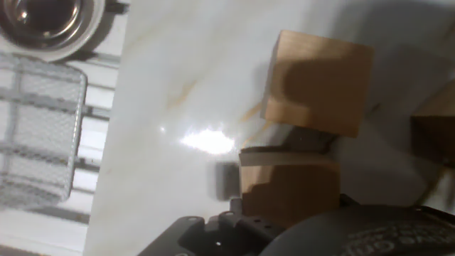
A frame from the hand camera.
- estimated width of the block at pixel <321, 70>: 6.1 centimeters
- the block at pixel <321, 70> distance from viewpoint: 20.5 centimeters
